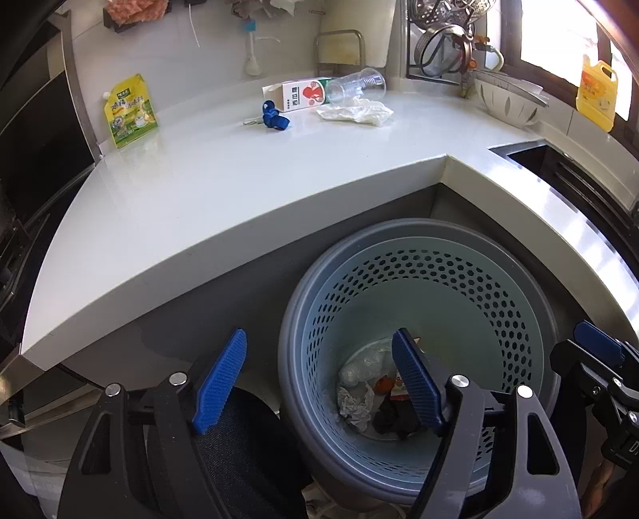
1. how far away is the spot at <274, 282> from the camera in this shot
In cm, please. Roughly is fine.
22 centimetres
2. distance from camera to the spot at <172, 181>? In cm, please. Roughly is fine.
21 centimetres
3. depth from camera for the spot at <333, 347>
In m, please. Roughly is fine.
0.30 metres
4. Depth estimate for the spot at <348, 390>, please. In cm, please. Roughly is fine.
35 centimetres
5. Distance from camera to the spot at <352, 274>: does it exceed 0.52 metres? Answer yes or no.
no
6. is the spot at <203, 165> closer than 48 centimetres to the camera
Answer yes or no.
yes
